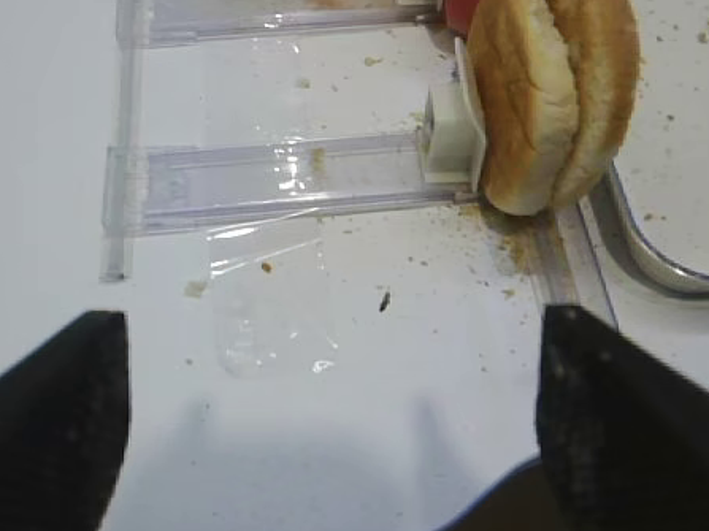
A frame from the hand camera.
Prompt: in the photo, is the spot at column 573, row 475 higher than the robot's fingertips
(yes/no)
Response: No.

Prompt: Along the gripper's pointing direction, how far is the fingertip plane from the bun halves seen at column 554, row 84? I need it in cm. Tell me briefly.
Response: Roughly 14 cm.

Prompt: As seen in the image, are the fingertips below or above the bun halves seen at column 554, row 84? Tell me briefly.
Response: The fingertips appear below the bun halves seen at column 554, row 84 in the image.

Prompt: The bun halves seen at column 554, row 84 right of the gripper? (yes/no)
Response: yes

